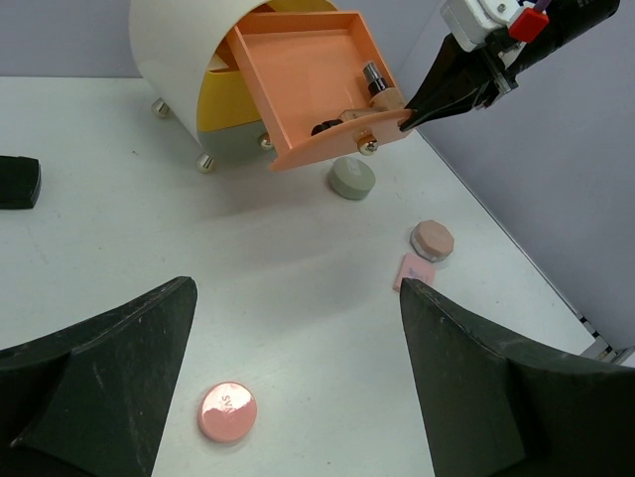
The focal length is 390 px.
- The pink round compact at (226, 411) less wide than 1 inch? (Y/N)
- N
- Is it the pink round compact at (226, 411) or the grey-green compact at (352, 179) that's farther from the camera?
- The grey-green compact is more distant.
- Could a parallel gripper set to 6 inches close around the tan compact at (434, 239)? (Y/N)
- Y
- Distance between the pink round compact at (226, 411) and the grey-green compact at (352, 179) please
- Looks like 15.7 inches.
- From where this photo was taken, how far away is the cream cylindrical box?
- 16.2 inches, roughly.
